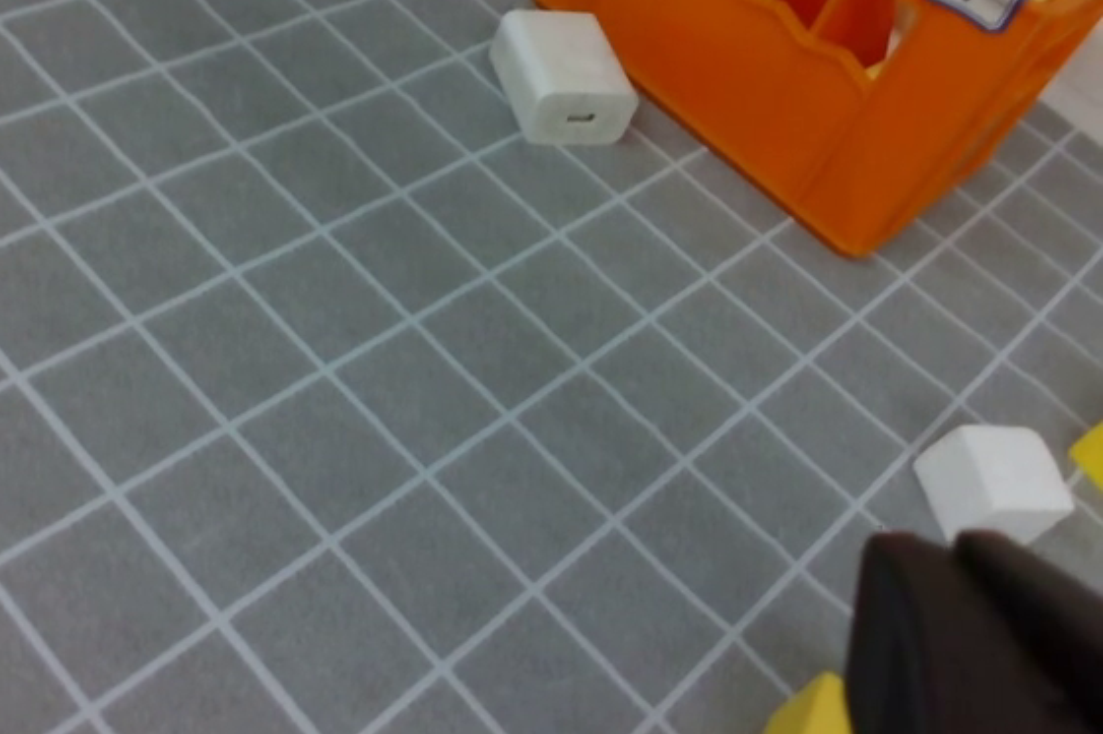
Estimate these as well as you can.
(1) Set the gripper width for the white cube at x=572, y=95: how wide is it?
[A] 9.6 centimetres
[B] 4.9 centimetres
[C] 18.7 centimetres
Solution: [B]
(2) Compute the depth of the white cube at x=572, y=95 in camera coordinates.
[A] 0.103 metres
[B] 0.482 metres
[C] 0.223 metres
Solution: [B]
